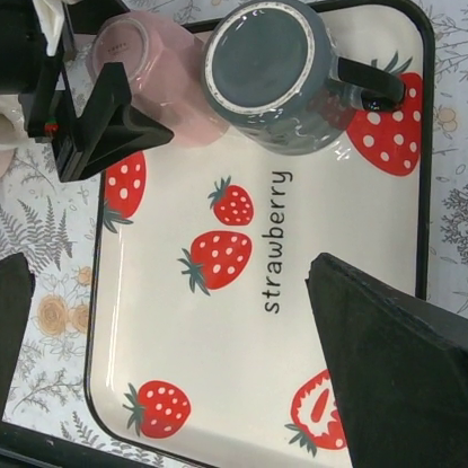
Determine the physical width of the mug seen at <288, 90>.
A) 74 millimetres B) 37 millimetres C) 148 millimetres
A) 74 millimetres
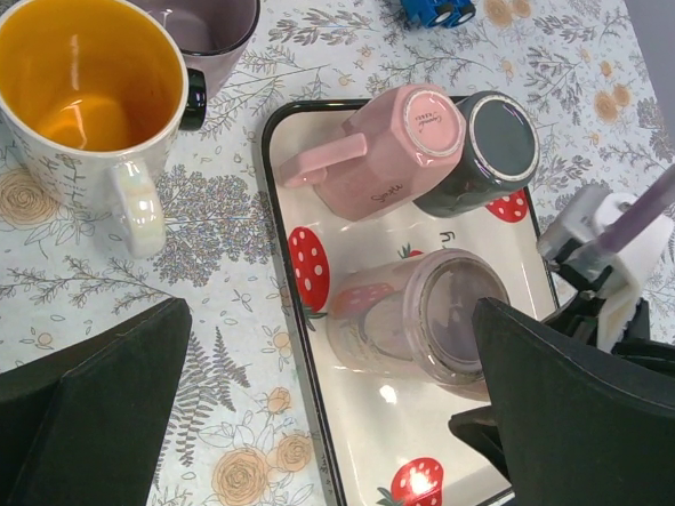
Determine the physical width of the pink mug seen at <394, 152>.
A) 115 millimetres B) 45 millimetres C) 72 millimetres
C) 72 millimetres
